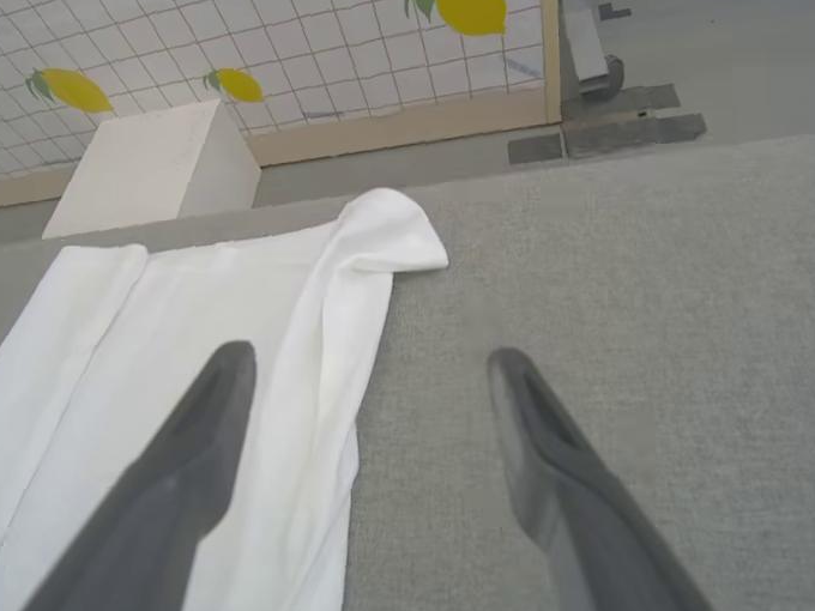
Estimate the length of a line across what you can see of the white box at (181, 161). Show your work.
True span ≈ 25.5 cm
Edge pixels: (72, 178), (250, 151)
Span in the image = sqrt((250 - 72)^2 + (178 - 151)^2) = 180 px
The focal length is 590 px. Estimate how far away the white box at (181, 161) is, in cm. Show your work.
Distance from the camera = focal length * true span / span in the image = 590 * 25.5 / 180 = 83.6 cm
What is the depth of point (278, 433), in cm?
25.6
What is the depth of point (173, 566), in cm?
7.2
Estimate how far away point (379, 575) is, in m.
0.218
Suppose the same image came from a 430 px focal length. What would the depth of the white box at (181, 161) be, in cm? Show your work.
Distance from the camera = focal length * true span / span in the image = 430 * 25.5 / 180 = 60.9 cm
